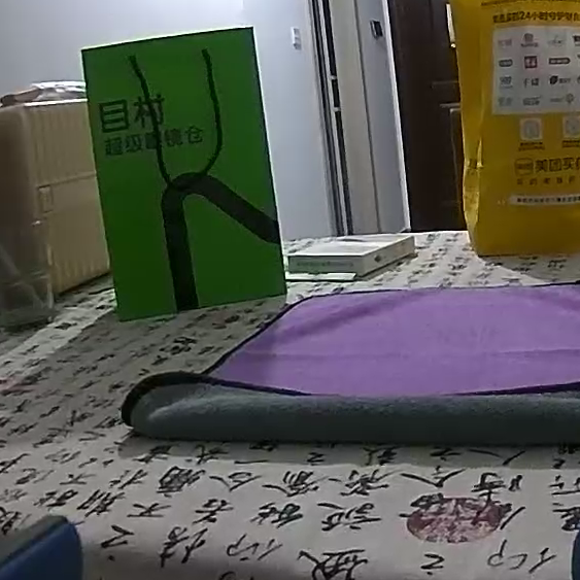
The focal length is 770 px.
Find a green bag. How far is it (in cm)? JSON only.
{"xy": [175, 110], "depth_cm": 70.1}
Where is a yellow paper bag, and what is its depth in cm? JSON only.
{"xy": [542, 175], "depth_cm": 79.6}
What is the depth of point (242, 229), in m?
0.745
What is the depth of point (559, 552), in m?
0.281
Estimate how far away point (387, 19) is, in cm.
486.4
